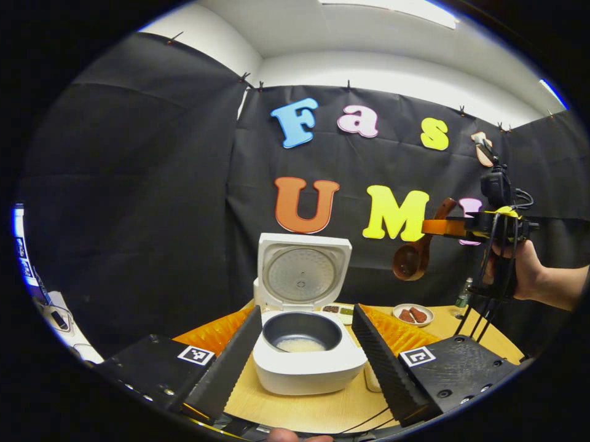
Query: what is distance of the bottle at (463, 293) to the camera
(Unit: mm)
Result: approximately 529 mm
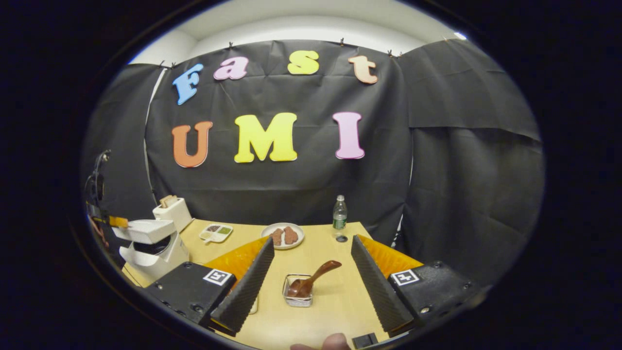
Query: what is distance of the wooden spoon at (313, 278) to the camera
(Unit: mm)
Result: approximately 311 mm
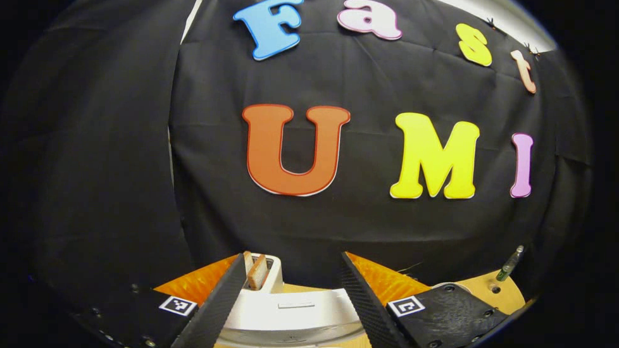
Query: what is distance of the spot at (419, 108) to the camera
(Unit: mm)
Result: approximately 523 mm
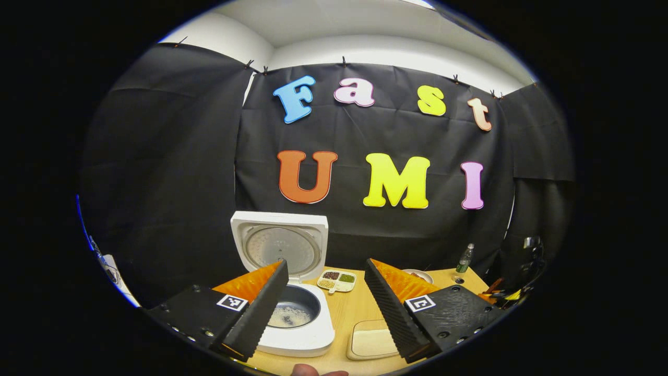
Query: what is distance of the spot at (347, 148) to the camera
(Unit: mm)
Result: approximately 788 mm
